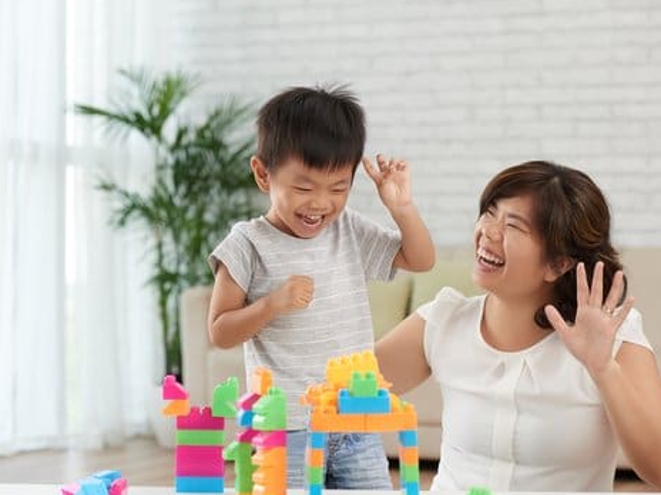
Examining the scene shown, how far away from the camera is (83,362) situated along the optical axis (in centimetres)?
481

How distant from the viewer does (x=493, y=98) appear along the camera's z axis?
4979mm

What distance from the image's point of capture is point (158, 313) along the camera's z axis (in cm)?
510

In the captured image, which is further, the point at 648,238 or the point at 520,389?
the point at 648,238

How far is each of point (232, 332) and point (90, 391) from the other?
311 centimetres

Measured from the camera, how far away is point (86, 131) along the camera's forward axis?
4821mm

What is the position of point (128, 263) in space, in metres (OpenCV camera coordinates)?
(-0.88, 0.07, 5.09)

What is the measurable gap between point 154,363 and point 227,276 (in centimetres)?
337

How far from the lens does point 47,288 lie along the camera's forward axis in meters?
4.65

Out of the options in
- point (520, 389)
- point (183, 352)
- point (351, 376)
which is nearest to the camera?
point (351, 376)

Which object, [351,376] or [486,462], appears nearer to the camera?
[351,376]

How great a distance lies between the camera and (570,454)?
5.53 feet

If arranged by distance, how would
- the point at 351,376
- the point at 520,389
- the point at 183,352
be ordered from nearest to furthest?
the point at 351,376, the point at 520,389, the point at 183,352

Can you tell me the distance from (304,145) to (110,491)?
667 mm

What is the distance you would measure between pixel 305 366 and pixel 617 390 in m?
0.52

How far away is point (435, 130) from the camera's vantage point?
5.05m

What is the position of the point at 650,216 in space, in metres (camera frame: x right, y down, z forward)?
(1.32, -0.13, 4.84)

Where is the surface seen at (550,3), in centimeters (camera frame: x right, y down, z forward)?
(93, -103, 492)

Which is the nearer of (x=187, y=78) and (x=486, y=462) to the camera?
(x=486, y=462)

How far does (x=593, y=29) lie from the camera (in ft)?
16.0

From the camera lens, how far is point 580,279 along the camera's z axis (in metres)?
1.54

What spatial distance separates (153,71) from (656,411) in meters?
3.90

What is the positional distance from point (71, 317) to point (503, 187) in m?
3.33
